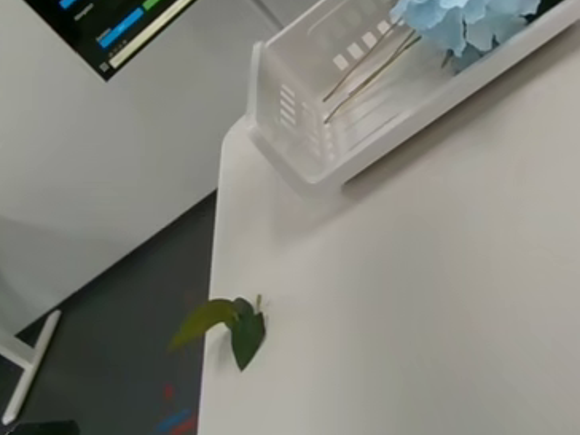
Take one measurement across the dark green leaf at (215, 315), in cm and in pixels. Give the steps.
Physical size ≈ 5.8 cm
Endpoints: (179, 330), (237, 307)
Size in the image = √((237 - 179)² + (330 - 307)²) = 62 px
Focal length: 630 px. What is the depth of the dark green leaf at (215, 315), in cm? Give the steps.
Distance from the camera = focal length × physical size / size in the image = 630 × 5.8 / 62 = 58.9 cm
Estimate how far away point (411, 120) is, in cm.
61.9
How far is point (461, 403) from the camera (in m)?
0.40
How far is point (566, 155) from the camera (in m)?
0.50
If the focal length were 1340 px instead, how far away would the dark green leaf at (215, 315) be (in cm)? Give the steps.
Distance from the camera = focal length × physical size / size in the image = 1340 × 5.8 / 62 = 125.4 cm
